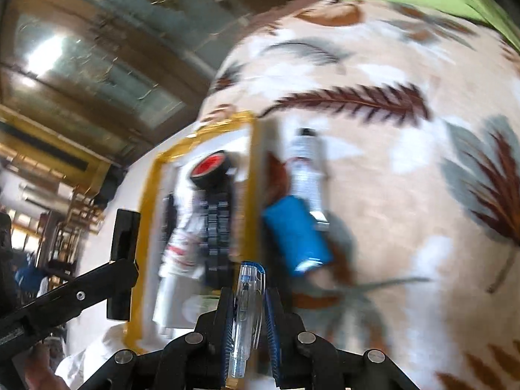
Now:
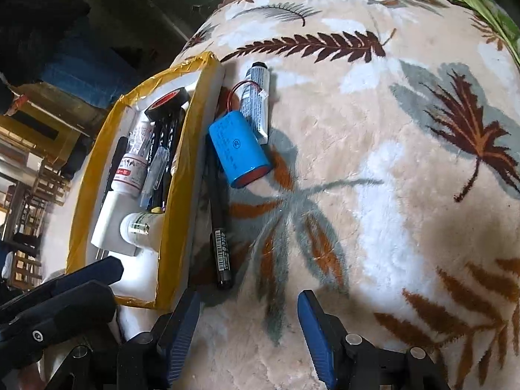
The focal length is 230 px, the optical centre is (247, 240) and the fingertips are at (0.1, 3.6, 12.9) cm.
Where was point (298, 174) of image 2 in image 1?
[356, 269]
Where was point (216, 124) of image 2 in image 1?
[274, 210]
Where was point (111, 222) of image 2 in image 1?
[173, 305]
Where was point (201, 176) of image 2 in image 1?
[260, 260]
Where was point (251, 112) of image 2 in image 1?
[306, 194]
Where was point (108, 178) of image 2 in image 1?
[159, 246]
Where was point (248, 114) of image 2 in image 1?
[303, 197]
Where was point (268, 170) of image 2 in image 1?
[328, 262]
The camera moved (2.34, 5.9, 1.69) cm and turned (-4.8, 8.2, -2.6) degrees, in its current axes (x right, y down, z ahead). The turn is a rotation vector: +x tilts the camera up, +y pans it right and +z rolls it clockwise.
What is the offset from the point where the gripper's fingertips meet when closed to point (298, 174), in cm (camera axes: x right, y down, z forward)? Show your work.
Match in image 1: (356, 269)
Lens distortion: too large to triangulate
Depth ≈ 15.8 cm
Right of the camera ≈ 3.7 cm
Down from the camera ≈ -4.8 cm
From the fingertips = (right, down, depth) − fingertips = (3.7, -4.8, 15.8) − (0.1, 3.6, 12.9) = (3.6, -8.4, 2.9) cm
Would closing now pinch that exact spot? no
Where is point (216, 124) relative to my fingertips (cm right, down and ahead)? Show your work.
Match in image 1: (274, 210)
Lens distortion: too large to triangulate
Depth ≈ 18.4 cm
Right of the camera ≈ -2.7 cm
Down from the camera ≈ -10.3 cm
From the fingertips = (right, down, depth) − fingertips = (-2.7, -10.3, 18.4) − (0.1, 3.6, 12.9) = (-2.8, -13.9, 5.5) cm
Would closing now pinch that exact spot? no
